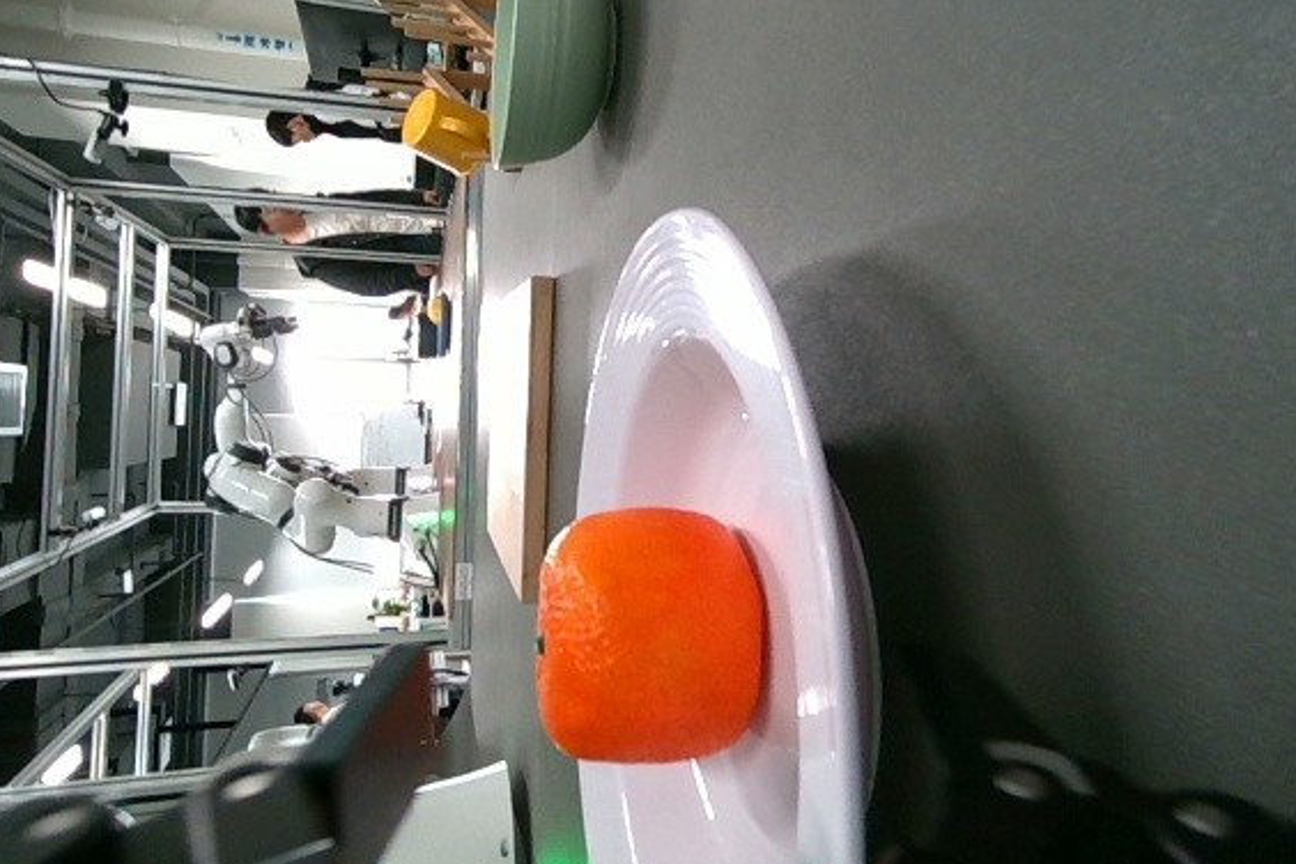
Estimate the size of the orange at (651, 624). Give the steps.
Actual size ~ 6.4 cm
Endpoints: (651, 508), (651, 761)
Size in pixels = 761 - 508 = 253 px
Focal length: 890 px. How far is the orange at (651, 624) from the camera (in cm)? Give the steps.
Distance = focal length * actual size / size in pixels = 890 * 6.4 / 253 = 22.5 cm
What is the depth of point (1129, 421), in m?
0.13
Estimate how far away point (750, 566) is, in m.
0.24
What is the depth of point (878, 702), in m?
0.18
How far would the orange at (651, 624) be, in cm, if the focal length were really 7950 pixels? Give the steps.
Distance = focal length * actual size / size in pixels = 7950 * 6.4 / 253 = 201.1 cm
